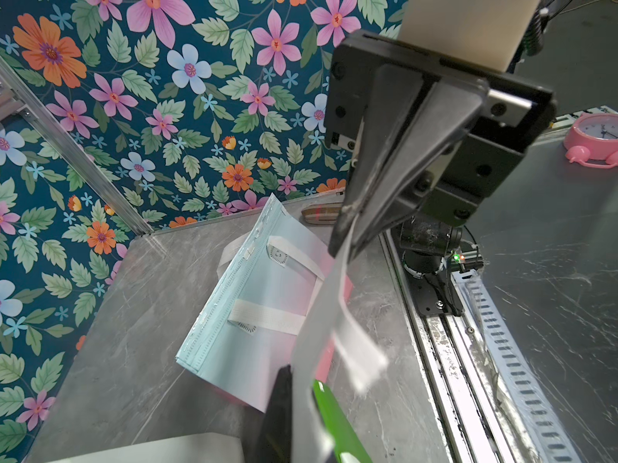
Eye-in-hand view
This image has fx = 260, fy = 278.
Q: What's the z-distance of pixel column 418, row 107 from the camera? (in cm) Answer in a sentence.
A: From the viewpoint of this photo, pixel column 418, row 107 is 11.4 cm away.
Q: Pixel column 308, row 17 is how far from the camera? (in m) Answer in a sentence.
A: The z-distance from the camera to pixel column 308, row 17 is 0.508 m.
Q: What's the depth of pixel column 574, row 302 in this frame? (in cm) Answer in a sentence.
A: The estimated depth of pixel column 574, row 302 from the camera is 43.8 cm.
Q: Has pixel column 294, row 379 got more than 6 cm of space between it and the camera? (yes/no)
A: yes
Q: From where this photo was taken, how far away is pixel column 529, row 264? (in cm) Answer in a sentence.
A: The estimated depth of pixel column 529, row 264 from the camera is 49.3 cm.
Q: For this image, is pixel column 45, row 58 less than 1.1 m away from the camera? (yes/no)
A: yes
